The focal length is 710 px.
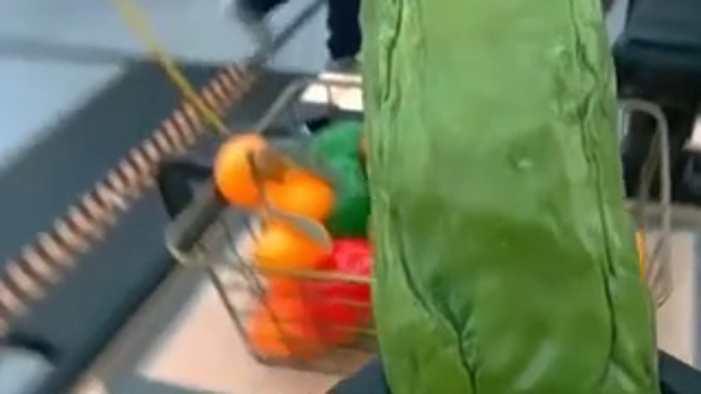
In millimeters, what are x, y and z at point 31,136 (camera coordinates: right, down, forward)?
(-1085, -199, 2654)

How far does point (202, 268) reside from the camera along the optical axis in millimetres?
591

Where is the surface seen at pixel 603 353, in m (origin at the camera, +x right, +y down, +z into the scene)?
(0.028, 0.017, 0.074)

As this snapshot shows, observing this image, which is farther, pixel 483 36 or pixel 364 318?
pixel 364 318

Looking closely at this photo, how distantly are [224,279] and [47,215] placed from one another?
6.021 ft

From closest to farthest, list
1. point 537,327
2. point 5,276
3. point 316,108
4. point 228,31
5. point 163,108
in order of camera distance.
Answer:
point 537,327 < point 316,108 < point 5,276 < point 163,108 < point 228,31

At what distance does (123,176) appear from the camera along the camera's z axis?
2372mm

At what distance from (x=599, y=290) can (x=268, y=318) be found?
403 mm

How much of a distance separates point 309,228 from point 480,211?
1.045 feet

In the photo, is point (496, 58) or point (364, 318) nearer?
point (496, 58)

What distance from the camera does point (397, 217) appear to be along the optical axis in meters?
0.082

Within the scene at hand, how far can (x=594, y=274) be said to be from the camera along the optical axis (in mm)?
74

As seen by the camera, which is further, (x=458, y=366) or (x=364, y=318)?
(x=364, y=318)

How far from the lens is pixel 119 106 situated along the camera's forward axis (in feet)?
9.108

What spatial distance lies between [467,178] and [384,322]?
0.020 m

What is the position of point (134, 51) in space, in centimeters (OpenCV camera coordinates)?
(-88.6, -60.2, 320.1)

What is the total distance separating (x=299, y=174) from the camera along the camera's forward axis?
1.424 ft

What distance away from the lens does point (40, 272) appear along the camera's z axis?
2.014 metres

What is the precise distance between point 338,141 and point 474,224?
45.0cm

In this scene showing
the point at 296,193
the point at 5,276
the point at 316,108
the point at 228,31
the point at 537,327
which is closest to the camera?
the point at 537,327

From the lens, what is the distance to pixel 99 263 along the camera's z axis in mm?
2013

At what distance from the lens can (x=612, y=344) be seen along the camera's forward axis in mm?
74
